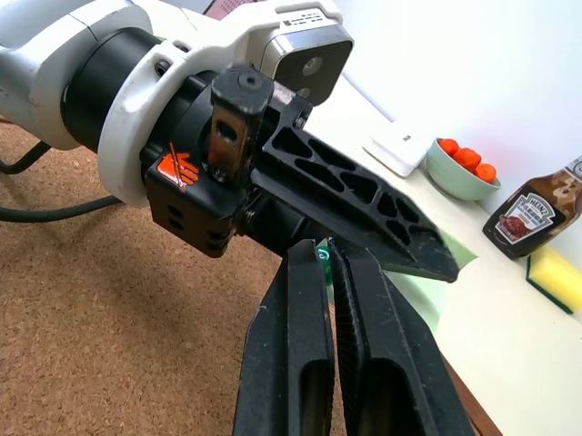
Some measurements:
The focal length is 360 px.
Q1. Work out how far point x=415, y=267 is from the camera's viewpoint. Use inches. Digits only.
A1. 4.5

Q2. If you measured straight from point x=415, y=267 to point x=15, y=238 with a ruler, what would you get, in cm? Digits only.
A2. 18.5

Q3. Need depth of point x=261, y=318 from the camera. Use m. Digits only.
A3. 0.067

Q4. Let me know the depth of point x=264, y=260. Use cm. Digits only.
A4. 24.8

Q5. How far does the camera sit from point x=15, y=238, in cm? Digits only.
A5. 17.5

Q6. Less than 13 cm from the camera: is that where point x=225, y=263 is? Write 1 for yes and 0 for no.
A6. 0

